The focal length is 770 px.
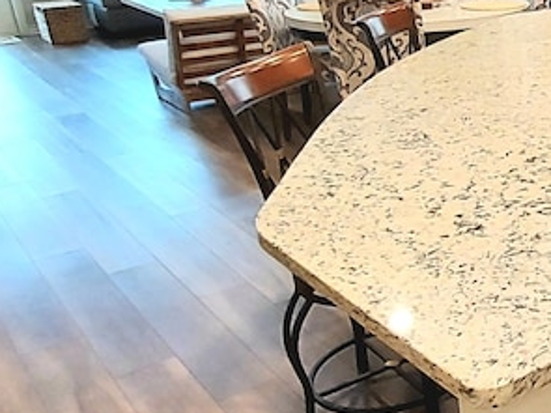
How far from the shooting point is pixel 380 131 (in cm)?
161

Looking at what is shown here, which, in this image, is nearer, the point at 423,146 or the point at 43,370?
the point at 423,146

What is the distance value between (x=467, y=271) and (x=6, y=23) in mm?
8350

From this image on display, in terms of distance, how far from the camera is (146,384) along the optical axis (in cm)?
233

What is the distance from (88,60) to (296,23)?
11.1 ft

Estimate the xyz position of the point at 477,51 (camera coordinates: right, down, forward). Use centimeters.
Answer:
(61, -47, 232)

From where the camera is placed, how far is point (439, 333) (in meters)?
0.86

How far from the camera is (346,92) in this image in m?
3.68

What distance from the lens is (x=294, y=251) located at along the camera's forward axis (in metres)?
1.10

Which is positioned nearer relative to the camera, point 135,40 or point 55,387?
point 55,387

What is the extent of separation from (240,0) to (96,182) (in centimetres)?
229

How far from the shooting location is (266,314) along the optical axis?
8.61 feet

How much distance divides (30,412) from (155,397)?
1.21 feet

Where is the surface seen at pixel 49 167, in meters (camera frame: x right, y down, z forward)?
(-1.26, -0.22, 4.32)

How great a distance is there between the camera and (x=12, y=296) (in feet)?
9.66

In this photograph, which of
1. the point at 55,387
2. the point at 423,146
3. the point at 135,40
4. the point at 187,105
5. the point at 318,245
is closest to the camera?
the point at 318,245

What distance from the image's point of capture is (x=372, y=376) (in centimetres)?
220

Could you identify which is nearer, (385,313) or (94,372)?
(385,313)

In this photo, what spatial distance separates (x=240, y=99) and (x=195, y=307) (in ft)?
3.83

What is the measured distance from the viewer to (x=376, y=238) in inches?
43.8

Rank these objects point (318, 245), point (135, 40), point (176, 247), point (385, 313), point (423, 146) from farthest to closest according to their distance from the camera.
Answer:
point (135, 40)
point (176, 247)
point (423, 146)
point (318, 245)
point (385, 313)

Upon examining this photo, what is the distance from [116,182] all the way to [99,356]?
1.65 m

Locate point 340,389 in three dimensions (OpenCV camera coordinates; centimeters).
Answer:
(18, 50, 212)
